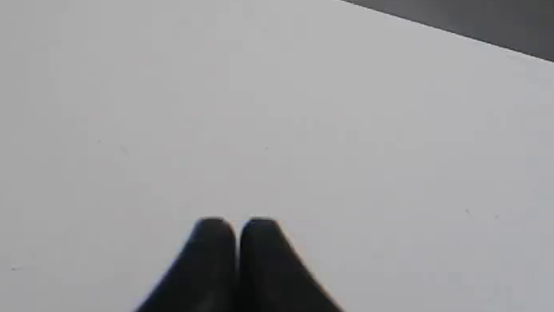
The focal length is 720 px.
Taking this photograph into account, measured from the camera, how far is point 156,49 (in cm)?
52.4

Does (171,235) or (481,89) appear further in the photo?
(481,89)

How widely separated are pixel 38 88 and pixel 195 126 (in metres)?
0.101

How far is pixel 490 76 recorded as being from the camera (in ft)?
2.204

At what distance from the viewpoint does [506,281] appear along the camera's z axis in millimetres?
436

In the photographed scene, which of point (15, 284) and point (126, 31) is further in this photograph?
point (126, 31)

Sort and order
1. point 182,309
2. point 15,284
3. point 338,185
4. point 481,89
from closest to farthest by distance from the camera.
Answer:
point 182,309 → point 15,284 → point 338,185 → point 481,89

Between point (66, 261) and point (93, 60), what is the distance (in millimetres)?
188

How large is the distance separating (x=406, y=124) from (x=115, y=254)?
27.4 cm

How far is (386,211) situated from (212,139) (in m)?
0.117

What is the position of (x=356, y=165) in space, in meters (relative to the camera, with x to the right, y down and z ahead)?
(0.053, 0.006, 0.485)

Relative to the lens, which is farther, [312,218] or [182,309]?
[312,218]

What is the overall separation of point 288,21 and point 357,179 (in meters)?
0.215

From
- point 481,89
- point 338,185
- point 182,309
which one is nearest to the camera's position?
point 182,309

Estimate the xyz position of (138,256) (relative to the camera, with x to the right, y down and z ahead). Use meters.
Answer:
(-0.069, 0.050, 0.356)

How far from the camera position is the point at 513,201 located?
1.670 ft

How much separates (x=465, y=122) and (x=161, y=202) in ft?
0.947

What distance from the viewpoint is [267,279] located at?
9.5cm

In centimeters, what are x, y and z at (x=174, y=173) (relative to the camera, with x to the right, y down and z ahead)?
(-6.0, 1.0, 41.7)

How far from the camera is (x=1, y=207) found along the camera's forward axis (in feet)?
1.158

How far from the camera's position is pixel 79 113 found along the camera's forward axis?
434mm

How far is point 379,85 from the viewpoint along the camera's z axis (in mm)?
591

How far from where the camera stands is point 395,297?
0.394m
